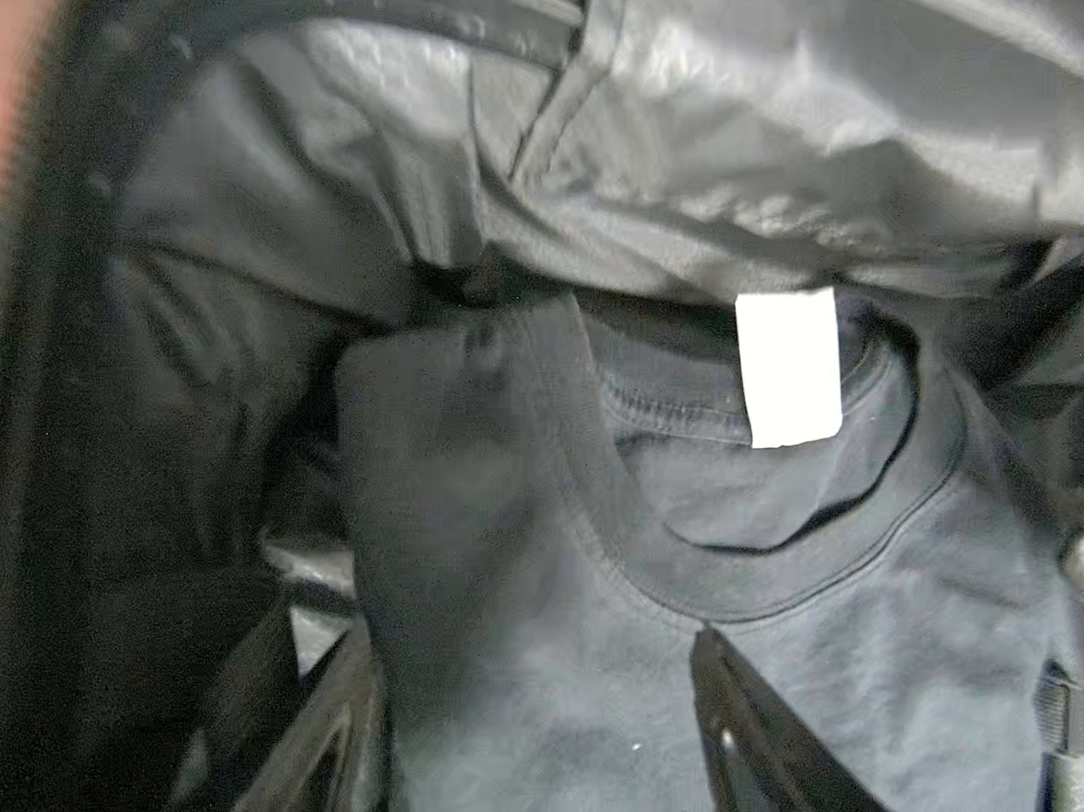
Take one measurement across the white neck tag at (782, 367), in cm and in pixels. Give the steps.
True size ≈ 3.4 cm
Edge pixels: (742, 372), (840, 362)
Size in the image = √((840 - 742)² + (372 - 362)²) = 99 px
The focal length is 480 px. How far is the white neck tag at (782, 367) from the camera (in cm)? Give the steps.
Distance = focal length × true size / size in the image = 480 × 3.4 / 99 = 16.5 cm
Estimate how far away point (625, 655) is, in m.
0.136
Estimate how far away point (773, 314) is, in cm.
16.2
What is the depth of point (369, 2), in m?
0.088
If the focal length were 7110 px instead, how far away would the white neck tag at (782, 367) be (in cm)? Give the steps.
Distance = focal length × true size / size in the image = 7110 × 3.4 / 99 = 244.2 cm
